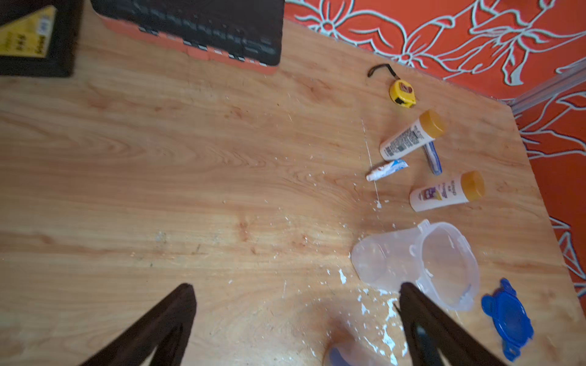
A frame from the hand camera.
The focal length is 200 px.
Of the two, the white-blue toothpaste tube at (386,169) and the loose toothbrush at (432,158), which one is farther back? The loose toothbrush, I'd say.
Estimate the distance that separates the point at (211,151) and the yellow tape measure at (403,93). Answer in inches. ~16.8 inches
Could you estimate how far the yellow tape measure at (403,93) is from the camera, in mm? Looks like 466 millimeters.
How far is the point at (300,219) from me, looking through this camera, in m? The camera is 0.324 meters from the point at (300,219).
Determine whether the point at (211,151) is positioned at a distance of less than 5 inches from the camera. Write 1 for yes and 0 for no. 0
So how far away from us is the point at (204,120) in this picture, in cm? It's about 32.3 centimeters away.
